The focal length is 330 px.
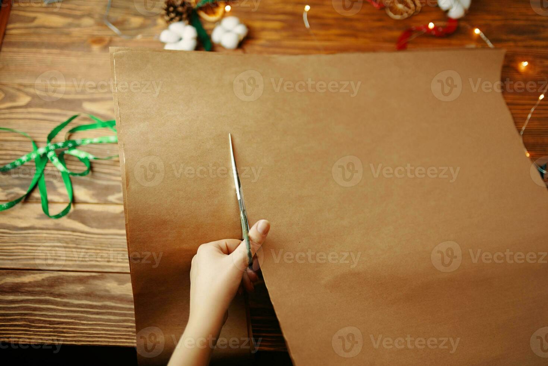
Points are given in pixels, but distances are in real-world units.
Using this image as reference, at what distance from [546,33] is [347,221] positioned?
761mm

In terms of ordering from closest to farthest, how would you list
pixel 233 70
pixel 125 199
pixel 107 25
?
pixel 125 199 → pixel 233 70 → pixel 107 25

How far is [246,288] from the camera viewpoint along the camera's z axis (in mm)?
604

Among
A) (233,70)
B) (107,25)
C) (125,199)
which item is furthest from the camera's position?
(107,25)

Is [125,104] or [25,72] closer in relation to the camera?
[125,104]

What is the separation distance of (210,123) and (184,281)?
29cm

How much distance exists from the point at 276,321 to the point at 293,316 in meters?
0.12

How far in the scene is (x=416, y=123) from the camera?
0.69 metres

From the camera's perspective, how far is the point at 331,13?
0.83m

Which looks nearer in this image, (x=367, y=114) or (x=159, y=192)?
(x=159, y=192)

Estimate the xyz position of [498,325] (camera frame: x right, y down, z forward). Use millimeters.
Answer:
(392, 248, 575)

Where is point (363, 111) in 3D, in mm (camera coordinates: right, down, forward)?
(185, -148, 683)

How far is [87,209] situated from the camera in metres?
0.67

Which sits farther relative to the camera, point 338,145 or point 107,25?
point 107,25

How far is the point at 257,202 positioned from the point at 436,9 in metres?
0.70

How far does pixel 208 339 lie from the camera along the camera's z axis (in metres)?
0.47

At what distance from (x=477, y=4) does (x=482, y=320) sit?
0.77 metres

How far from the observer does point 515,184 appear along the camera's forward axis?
676mm

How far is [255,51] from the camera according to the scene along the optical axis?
786 mm

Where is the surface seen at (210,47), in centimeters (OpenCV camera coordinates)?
(-15, -32, 77)

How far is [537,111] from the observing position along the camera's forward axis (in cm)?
78

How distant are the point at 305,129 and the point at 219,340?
0.42 meters

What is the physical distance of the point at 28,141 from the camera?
705mm
